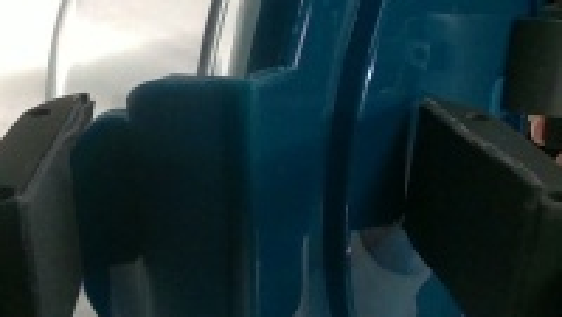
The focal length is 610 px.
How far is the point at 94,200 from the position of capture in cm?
9.3

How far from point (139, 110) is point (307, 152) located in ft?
0.09

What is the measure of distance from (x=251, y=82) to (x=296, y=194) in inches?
0.83

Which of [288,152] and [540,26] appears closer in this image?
[288,152]

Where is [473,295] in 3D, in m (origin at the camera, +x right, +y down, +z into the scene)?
(0.029, 0.021, 0.098)

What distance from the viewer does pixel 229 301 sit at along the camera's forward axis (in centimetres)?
8.9

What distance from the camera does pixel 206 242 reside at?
0.287 ft

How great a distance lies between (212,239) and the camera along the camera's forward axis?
87 millimetres

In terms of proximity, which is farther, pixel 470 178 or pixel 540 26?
pixel 540 26

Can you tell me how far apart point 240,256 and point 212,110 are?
2.1 centimetres

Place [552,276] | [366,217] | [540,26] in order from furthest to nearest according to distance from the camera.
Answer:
[540,26], [366,217], [552,276]

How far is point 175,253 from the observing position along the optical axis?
0.09m

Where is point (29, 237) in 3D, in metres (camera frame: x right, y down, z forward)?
(-0.031, 0.010, 0.073)

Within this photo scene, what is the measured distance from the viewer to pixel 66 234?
0.09 m

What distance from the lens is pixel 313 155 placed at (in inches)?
3.75

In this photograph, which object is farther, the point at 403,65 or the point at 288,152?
the point at 403,65

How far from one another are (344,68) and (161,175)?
34mm

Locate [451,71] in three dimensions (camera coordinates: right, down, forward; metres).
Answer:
(0.037, -0.019, 0.139)

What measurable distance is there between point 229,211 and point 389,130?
0.126 feet

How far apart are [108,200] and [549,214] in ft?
0.20

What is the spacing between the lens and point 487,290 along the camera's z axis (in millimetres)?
94

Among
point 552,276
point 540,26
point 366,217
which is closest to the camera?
point 552,276

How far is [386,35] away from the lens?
106mm
